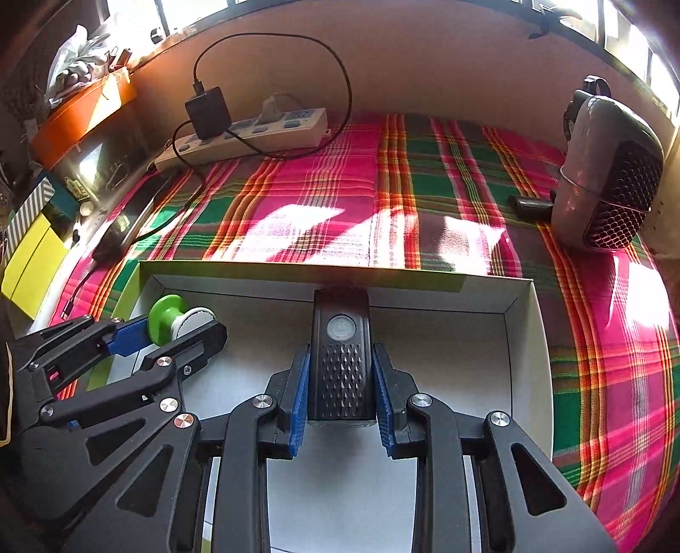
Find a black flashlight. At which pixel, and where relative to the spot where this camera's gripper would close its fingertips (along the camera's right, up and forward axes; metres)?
(341, 353), offset (0.000, 0.008, -0.021)

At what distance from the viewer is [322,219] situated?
0.629 feet

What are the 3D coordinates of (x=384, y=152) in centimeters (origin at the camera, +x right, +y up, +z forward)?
(4.9, 14.0, 24.7)

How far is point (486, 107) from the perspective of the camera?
0.875 ft

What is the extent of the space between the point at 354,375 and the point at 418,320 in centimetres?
5.3

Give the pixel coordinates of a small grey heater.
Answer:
(608, 170)

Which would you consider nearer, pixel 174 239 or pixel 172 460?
pixel 172 460

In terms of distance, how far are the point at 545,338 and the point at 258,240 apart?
0.623 ft

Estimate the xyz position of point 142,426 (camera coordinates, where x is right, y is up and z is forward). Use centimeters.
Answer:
(-6.6, -4.7, 6.0)

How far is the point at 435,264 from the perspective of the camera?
0.524 feet

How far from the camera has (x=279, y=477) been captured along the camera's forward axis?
100mm

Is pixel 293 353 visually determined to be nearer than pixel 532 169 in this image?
Yes

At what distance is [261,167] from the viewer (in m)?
0.253

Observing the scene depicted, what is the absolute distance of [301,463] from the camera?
0.104 meters

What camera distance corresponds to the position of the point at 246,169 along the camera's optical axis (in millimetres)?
257

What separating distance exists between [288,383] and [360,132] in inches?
11.71

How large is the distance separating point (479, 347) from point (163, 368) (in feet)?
0.504

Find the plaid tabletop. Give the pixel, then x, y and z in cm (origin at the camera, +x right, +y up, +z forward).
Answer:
(340, 200), at (0.2, 6.9, 20.5)

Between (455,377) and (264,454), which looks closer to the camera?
(264,454)

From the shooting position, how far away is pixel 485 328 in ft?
0.423
